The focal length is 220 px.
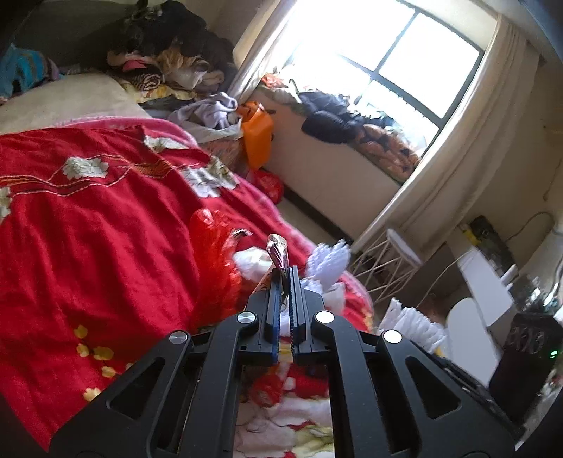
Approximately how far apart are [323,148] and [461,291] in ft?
4.963

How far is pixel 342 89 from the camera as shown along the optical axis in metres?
1.779

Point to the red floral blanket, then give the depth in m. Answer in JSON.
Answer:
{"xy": [106, 218], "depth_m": 0.229}

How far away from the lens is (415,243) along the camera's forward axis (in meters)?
1.264

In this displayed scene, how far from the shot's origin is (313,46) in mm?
1801

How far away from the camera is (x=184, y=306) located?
0.216 meters

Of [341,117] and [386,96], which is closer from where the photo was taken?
[341,117]

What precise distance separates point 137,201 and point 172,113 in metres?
1.193

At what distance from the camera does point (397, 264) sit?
1.163m

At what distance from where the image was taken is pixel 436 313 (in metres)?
0.966

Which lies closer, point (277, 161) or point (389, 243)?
point (389, 243)

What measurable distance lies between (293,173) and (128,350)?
1.628 meters

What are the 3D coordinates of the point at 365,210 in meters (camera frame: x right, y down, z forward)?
(0.608, -0.099, 1.499)

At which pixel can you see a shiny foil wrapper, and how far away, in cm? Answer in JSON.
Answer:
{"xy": [278, 252], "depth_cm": 12.3}

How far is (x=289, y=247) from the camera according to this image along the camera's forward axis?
1.324 feet

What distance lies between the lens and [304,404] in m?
0.186

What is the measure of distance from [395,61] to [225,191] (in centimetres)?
232.8

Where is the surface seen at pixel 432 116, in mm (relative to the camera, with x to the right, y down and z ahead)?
(1502, -1070, 1563)
